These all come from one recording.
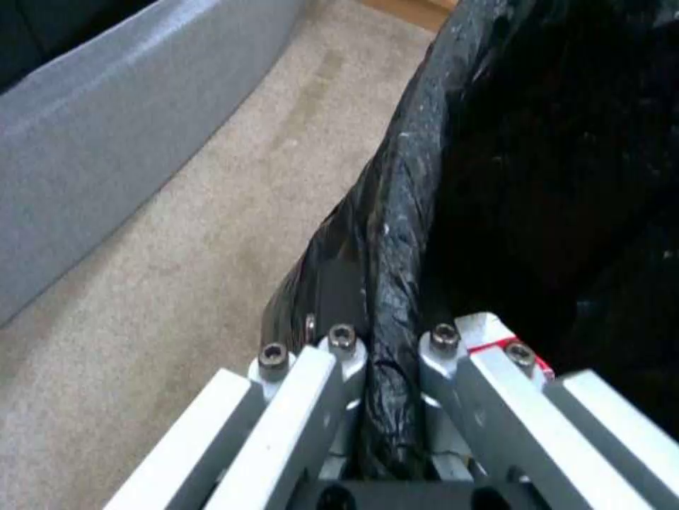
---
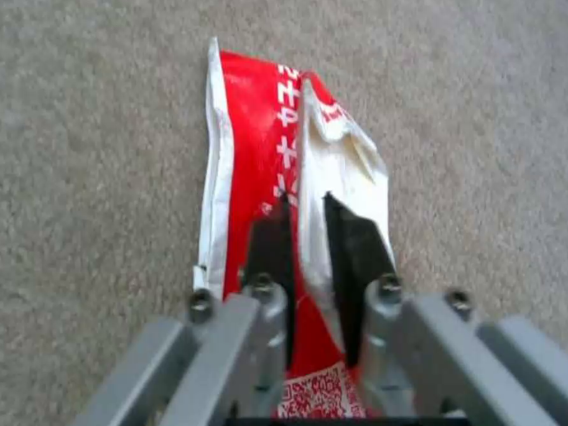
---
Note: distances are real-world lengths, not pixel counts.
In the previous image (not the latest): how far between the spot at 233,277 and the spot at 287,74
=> 38.6 cm.
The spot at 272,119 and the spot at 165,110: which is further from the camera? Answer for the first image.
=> The spot at 272,119.
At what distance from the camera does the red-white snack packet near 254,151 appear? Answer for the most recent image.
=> 15.2 cm.
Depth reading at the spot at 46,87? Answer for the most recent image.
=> 14.1 cm.
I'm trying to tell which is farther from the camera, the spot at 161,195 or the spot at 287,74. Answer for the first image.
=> The spot at 287,74.
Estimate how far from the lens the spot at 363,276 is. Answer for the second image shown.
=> 9.2 cm.
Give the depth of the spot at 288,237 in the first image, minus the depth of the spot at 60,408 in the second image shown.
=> 43.6 cm.
